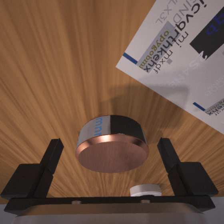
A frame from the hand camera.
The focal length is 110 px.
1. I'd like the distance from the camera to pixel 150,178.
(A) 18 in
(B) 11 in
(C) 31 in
(B)
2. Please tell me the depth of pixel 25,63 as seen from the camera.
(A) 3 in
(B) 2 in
(A)
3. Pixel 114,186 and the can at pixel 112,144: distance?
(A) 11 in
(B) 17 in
(A)
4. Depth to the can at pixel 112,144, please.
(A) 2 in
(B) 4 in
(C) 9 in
(B)
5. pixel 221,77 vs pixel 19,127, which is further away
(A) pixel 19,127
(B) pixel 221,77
(A)
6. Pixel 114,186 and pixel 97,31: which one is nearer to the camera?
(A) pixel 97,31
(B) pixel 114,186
(A)
